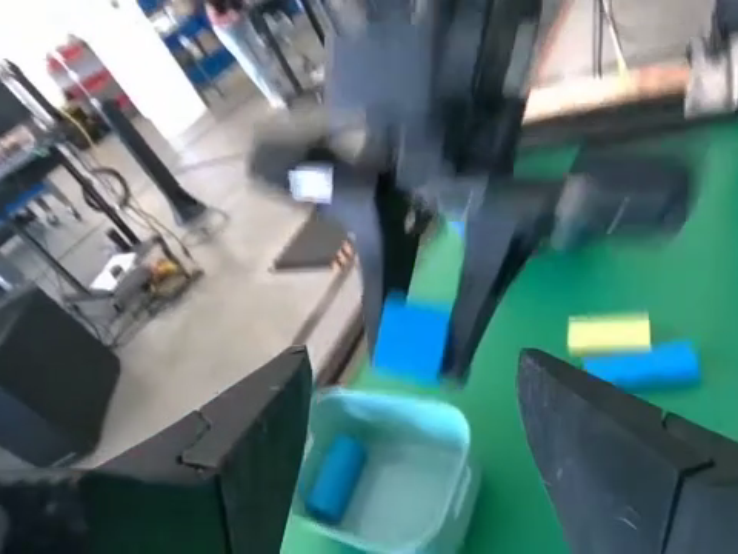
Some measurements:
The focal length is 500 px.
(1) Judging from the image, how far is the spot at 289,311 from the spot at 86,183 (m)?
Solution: 1.72 m
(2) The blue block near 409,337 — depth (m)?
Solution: 0.21 m
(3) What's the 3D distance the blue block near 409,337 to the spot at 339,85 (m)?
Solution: 0.10 m
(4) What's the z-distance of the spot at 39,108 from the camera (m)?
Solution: 2.71 m
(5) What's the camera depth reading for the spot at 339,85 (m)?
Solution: 0.17 m
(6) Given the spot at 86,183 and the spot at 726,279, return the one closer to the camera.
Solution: the spot at 726,279
